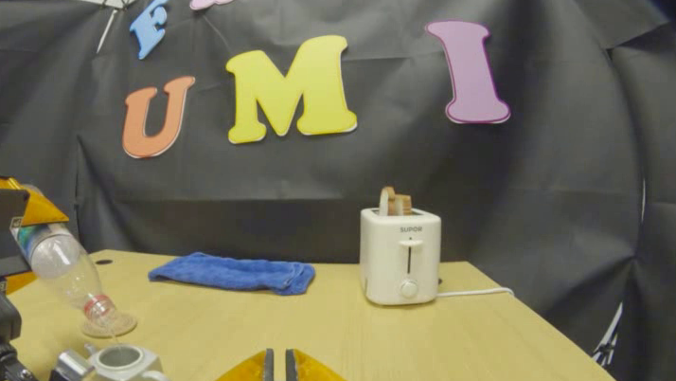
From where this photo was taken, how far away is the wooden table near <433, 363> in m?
0.275

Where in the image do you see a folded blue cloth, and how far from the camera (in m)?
<232, 273>, 0.575 metres

